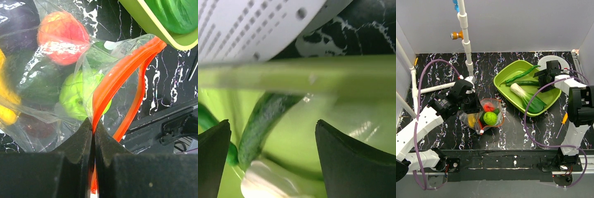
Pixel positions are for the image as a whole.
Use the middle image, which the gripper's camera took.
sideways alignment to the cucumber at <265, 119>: left by 0.7 cm
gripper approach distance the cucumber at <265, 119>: 1.1 cm
